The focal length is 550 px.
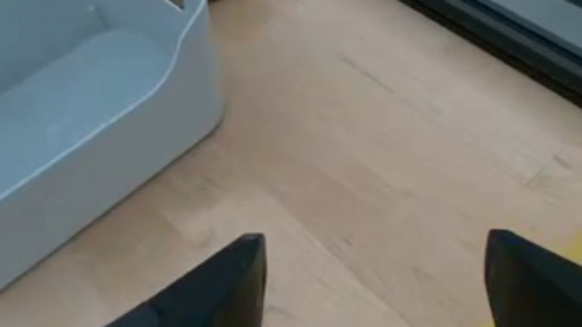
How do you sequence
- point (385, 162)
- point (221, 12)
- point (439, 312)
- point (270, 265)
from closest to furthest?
point (439, 312) → point (270, 265) → point (385, 162) → point (221, 12)

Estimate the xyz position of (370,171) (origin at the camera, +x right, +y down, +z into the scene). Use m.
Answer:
(0.042, 0.004, 0.283)

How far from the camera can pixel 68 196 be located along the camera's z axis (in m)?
0.255

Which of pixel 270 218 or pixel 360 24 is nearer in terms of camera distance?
pixel 270 218

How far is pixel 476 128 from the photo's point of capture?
11.41 inches

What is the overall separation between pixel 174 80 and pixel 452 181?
0.146m

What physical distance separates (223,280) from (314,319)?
170 millimetres

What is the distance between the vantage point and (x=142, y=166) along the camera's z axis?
0.279m

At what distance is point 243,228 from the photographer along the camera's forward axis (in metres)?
0.273

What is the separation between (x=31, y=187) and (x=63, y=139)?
88mm

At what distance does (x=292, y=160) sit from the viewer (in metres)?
0.292

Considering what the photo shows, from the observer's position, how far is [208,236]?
10.73 inches

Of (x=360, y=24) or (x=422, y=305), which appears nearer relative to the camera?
(x=422, y=305)

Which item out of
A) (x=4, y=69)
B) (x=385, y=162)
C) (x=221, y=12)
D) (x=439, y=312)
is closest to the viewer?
(x=439, y=312)

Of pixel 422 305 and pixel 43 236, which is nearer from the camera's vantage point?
pixel 422 305

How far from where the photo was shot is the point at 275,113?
0.312 m

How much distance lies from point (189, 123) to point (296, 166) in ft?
0.195

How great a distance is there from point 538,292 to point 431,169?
201 millimetres

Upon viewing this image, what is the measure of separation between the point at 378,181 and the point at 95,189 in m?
0.140

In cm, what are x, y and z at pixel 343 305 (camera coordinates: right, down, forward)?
(2.4, 6.4, 24.4)

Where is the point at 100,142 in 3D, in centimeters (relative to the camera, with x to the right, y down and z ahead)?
(-8.5, -1.0, 24.8)

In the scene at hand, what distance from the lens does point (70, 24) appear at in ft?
1.143

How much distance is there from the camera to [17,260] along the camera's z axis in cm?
26.0
